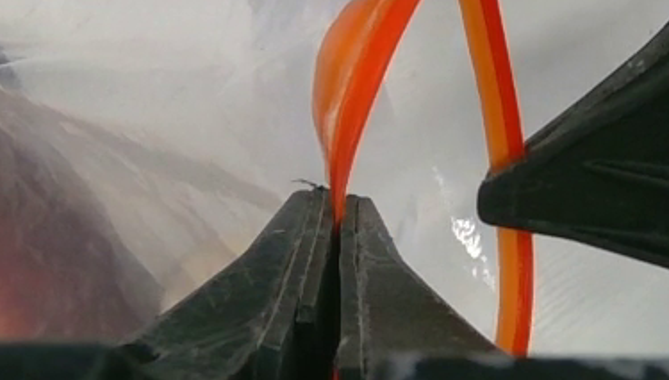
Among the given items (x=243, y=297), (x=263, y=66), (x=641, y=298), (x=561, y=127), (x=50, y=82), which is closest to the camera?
(x=243, y=297)

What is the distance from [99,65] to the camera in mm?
353

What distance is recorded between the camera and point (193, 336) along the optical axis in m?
0.083

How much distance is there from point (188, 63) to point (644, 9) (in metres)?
0.302

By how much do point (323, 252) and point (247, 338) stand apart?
0.118 feet

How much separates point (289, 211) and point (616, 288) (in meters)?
0.337

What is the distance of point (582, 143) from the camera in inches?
8.25

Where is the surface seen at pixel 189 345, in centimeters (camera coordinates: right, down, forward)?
(-1.5, 1.6, 8.0)

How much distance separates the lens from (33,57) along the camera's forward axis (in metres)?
0.344

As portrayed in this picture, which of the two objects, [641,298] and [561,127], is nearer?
[561,127]

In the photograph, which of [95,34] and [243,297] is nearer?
[243,297]

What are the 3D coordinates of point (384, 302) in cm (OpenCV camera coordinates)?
(0.6, 1.3, 9.3)

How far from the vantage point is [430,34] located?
1.385ft

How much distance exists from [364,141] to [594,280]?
0.490ft

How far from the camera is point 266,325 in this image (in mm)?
87

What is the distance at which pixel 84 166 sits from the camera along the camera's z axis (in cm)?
33.8

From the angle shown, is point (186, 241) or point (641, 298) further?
point (641, 298)

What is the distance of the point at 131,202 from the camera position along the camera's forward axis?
1.122 ft

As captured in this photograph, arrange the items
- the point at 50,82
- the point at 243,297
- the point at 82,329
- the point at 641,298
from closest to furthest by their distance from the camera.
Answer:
the point at 243,297
the point at 82,329
the point at 50,82
the point at 641,298

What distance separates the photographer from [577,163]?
0.699 feet

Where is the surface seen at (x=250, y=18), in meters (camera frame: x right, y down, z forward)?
(-0.042, -0.086, 0.383)

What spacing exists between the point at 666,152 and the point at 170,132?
0.749 feet
